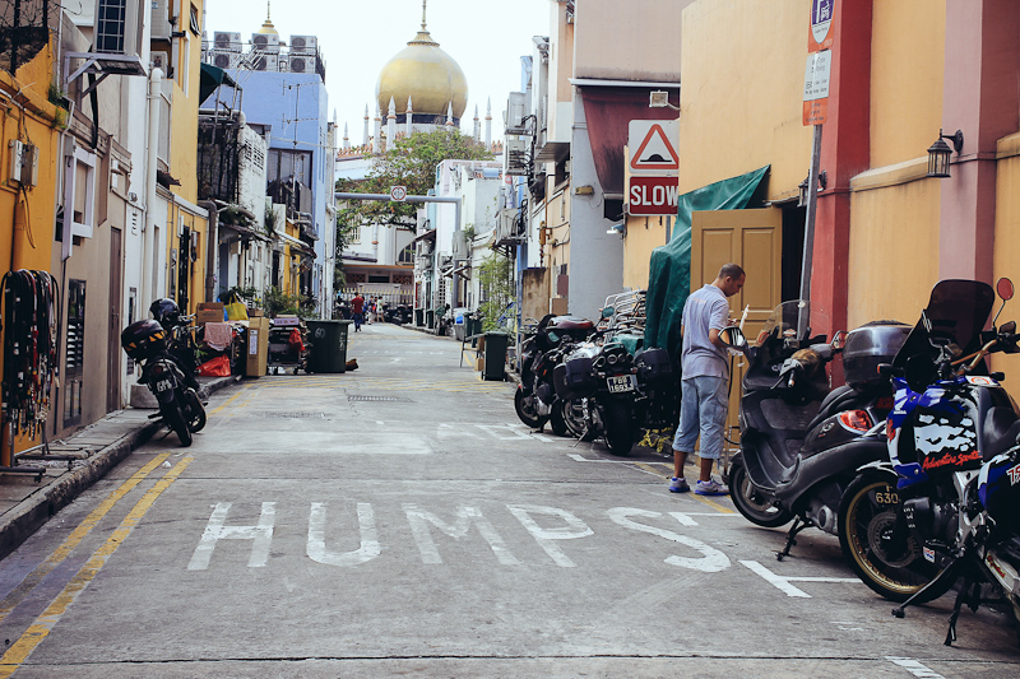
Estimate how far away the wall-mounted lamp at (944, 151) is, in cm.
852.3
